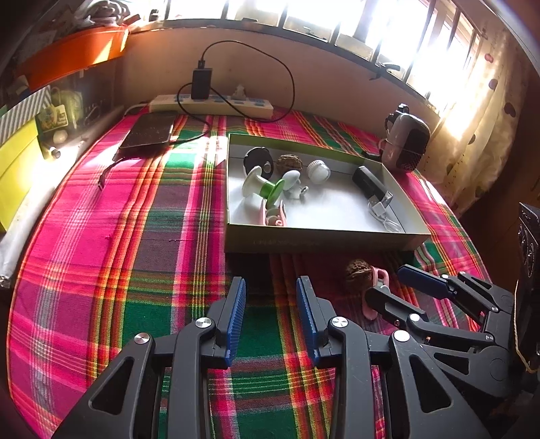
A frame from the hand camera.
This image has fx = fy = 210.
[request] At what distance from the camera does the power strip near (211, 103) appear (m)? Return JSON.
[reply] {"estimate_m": 0.342}
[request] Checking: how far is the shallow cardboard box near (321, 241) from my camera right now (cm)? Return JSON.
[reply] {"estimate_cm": 17.1}
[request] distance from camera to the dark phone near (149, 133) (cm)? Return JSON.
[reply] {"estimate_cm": 24.4}
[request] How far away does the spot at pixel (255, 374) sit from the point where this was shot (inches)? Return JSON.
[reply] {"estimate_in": 4.4}
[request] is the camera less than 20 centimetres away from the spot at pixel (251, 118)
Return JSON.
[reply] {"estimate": false}
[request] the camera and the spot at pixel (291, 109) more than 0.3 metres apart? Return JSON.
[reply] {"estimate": true}
